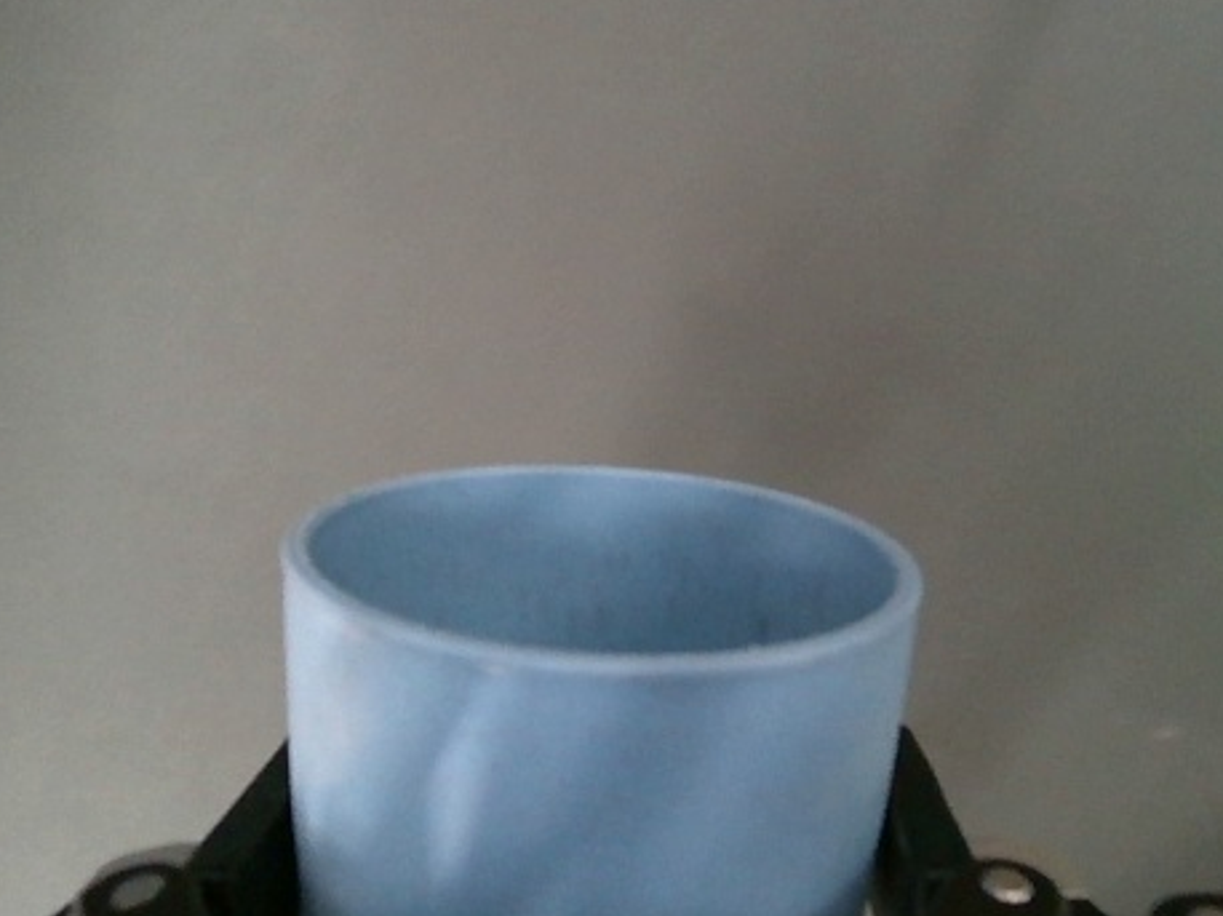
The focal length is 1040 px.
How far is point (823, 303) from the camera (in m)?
0.543
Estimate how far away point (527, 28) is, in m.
0.464
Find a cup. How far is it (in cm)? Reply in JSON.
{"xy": [596, 695], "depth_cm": 9.9}
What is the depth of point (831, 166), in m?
0.503
